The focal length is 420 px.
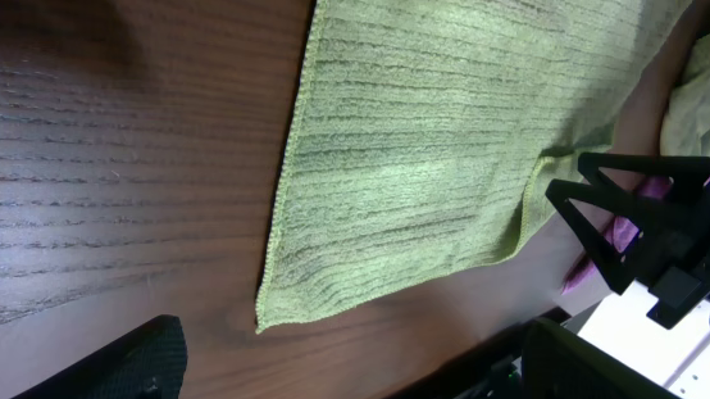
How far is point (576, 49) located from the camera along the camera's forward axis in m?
0.255

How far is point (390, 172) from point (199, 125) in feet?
0.337

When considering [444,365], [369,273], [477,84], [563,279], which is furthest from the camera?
[563,279]

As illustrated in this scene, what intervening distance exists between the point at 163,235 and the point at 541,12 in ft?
0.690

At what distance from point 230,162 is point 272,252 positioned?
2.16 inches

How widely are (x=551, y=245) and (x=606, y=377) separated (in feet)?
1.354

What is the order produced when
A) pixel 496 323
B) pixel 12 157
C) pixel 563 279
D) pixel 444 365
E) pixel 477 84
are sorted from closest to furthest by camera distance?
pixel 12 157, pixel 477 84, pixel 444 365, pixel 496 323, pixel 563 279

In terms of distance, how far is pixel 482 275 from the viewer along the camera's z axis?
370 millimetres

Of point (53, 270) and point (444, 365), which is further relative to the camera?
point (444, 365)

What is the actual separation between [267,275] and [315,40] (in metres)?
0.109

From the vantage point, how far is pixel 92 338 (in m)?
0.159

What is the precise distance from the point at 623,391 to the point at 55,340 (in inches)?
6.84

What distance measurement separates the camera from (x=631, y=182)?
1.589ft

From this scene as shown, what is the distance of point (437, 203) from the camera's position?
256 millimetres

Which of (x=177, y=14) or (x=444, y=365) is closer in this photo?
(x=177, y=14)

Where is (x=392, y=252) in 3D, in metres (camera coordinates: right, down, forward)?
(0.023, 0.032, 0.256)

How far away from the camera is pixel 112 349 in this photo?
74mm

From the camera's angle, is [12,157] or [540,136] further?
[540,136]

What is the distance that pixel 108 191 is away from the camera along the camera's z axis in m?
0.131

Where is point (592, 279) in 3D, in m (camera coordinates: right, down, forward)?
(0.361, 0.120, 0.634)

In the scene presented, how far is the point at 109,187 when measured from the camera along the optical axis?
0.430ft

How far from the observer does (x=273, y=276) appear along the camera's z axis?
20.0 centimetres

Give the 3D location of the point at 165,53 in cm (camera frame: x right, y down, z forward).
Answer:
(-5.5, -4.3, 11.9)
